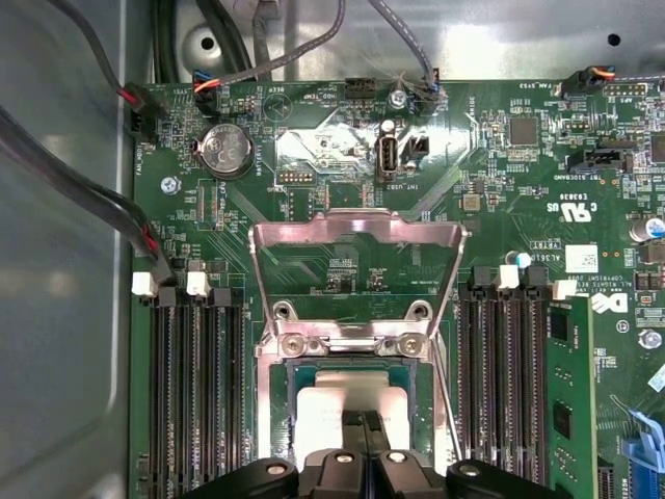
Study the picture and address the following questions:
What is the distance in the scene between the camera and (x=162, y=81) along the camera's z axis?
18.8cm

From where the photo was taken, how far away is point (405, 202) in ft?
0.555

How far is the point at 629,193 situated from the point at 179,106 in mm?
191

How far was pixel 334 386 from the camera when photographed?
16.0 cm

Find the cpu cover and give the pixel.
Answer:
(358, 220)

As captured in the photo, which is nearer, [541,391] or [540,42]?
[541,391]

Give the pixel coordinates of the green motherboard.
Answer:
(313, 146)

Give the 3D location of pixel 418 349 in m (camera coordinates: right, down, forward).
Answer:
(0.033, 0.037, 0.160)

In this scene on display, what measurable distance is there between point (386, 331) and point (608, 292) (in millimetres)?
93

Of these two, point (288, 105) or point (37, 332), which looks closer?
point (37, 332)

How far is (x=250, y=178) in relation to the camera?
0.170m

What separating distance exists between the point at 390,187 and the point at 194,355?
0.343 ft

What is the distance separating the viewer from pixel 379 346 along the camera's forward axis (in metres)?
0.161

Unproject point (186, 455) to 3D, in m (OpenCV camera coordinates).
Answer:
(-0.059, 0.081, 0.163)

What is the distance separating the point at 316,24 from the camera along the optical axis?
0.617 feet

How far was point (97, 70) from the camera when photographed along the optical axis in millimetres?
150

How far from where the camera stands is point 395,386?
6.29 inches

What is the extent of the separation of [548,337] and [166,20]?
21.6 centimetres

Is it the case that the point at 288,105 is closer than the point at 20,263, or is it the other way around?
the point at 20,263
